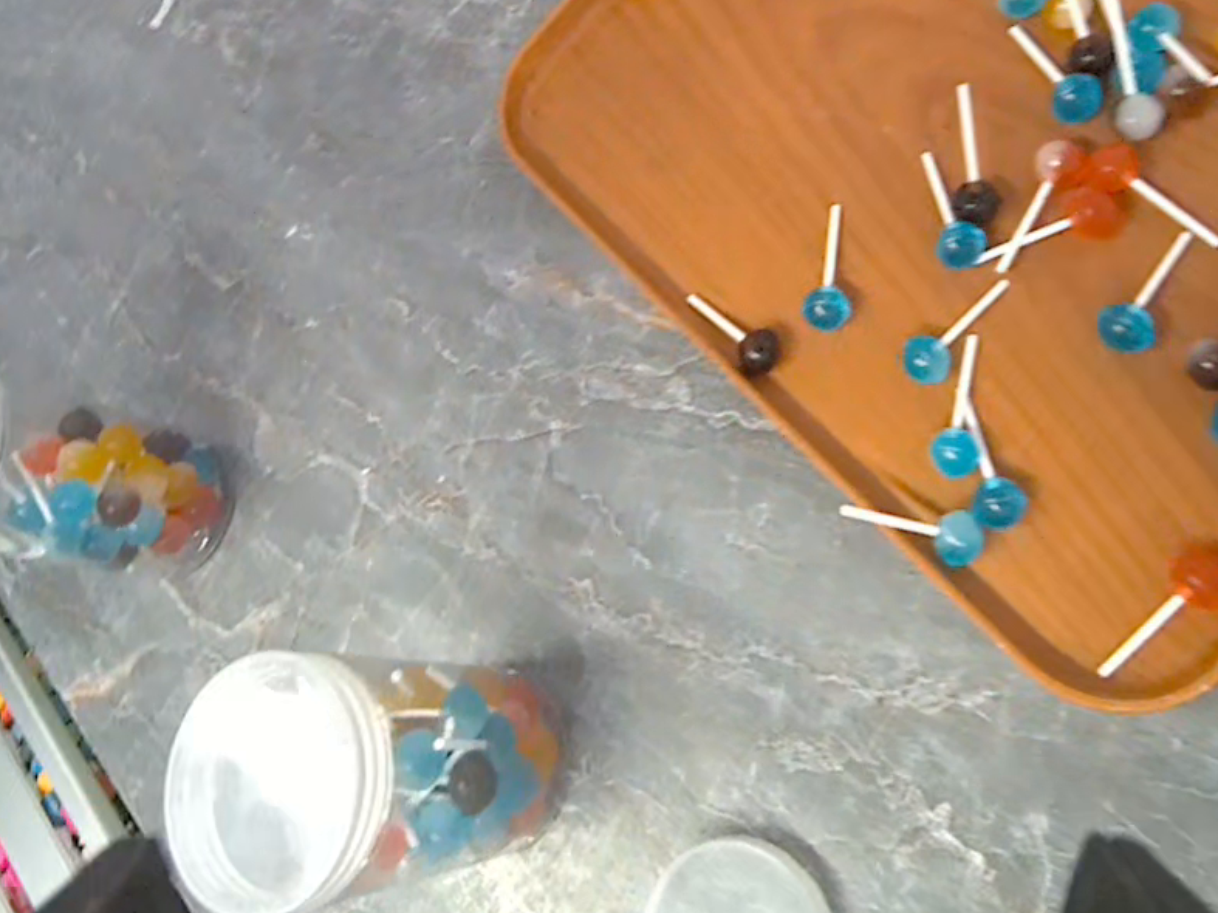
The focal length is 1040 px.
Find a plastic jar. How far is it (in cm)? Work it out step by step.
Pixel: (348, 771)
Endpoints: (323, 656), (388, 884)
Size in the image = √((388 - 323)² + (884 - 656)²) = 237 px
True size ≈ 5.5 cm
Distance = focal length × true size / size in the image = 1040 × 5.5 / 237 = 24.1 cm
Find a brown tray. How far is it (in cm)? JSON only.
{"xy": [720, 99], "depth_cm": 38.9}
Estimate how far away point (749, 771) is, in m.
0.318
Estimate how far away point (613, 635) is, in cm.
34.6
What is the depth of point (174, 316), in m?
0.462
